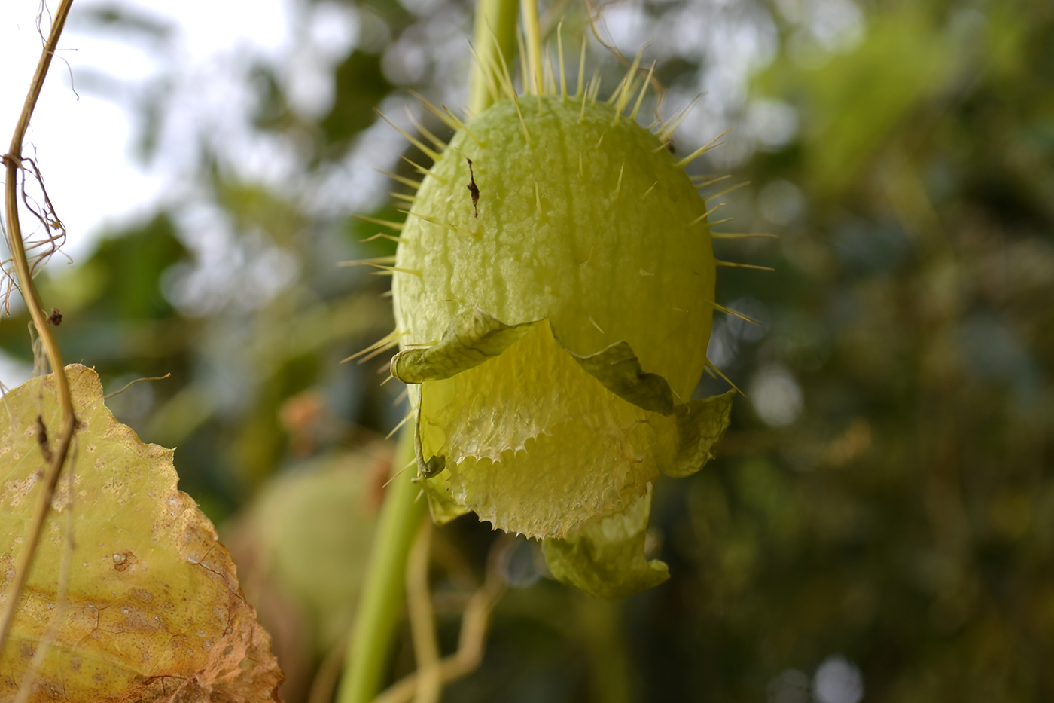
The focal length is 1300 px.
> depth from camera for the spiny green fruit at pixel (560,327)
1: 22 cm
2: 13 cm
2
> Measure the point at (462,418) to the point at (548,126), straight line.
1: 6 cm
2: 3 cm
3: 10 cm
2
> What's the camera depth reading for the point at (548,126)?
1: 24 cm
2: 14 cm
2
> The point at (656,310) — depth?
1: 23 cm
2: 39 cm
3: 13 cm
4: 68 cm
3
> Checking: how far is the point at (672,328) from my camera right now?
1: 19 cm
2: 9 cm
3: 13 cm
3
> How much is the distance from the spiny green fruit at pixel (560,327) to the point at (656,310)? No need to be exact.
1 cm
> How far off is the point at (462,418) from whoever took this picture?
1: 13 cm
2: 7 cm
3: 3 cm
1
